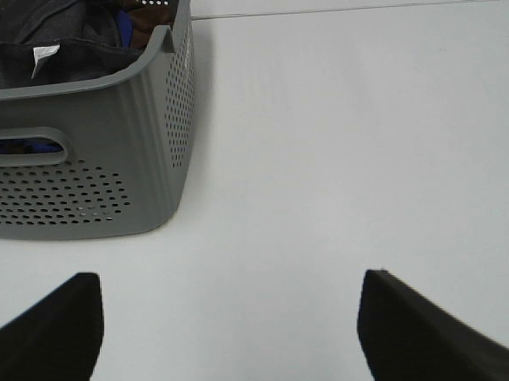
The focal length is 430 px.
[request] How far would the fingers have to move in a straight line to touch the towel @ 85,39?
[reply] ~37.7 centimetres.
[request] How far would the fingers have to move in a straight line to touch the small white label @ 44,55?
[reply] ~37.7 centimetres.
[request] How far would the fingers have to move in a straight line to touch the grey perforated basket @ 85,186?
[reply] ~26.4 centimetres.
